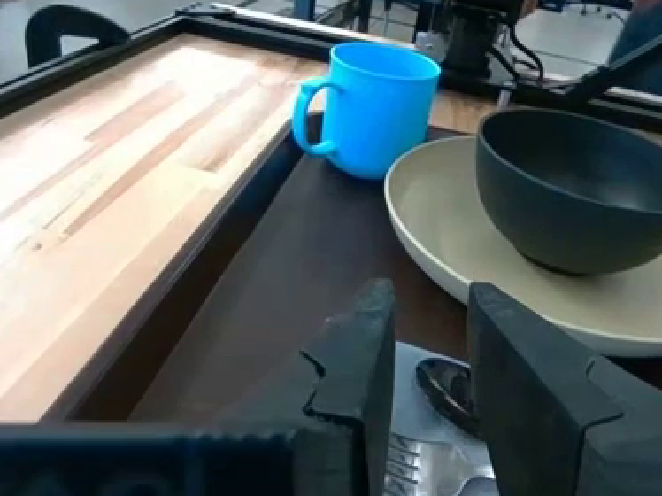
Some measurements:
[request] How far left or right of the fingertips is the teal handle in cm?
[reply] Should be 6 cm to the left.
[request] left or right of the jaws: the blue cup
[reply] My answer: left.
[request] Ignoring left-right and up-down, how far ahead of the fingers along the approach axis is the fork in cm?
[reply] 8 cm more.
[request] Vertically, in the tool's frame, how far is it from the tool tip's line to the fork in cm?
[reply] You need 12 cm down.
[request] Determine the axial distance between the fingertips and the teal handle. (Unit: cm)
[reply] Something like 32 cm.
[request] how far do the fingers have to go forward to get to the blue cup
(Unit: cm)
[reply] It's 32 cm.
